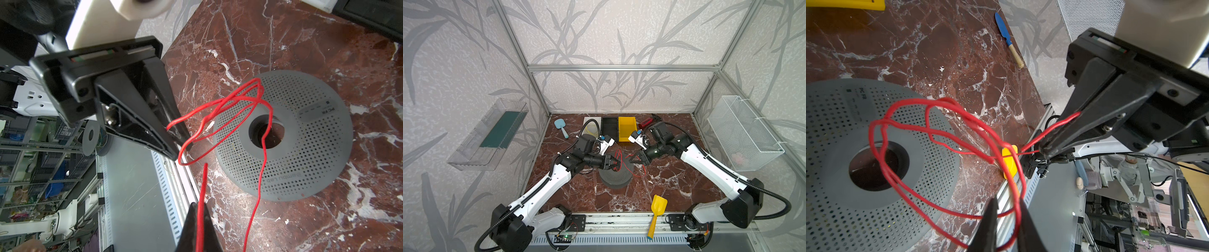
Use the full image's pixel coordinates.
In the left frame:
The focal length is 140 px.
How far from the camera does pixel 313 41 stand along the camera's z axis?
0.28 metres

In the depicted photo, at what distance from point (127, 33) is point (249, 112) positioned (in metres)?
0.20

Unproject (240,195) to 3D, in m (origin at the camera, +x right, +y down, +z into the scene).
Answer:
(0.096, 0.138, 0.303)

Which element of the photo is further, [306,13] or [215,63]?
[215,63]

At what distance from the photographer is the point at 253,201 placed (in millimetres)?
286

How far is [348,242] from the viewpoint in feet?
0.67

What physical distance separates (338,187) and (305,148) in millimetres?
88

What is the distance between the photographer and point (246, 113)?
0.26 meters

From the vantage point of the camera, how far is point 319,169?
0.19 metres

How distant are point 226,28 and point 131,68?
1.319ft

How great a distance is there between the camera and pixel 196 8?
57.7cm

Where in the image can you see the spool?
(305, 142)

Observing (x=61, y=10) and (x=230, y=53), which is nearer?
(x=61, y=10)

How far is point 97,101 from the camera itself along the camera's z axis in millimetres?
111

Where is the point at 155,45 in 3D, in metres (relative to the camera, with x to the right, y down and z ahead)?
(-0.042, -0.079, 0.147)

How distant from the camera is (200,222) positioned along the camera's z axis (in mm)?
73

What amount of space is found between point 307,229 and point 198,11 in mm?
641

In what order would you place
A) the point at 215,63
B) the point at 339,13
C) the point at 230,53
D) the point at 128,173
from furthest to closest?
the point at 128,173, the point at 215,63, the point at 230,53, the point at 339,13
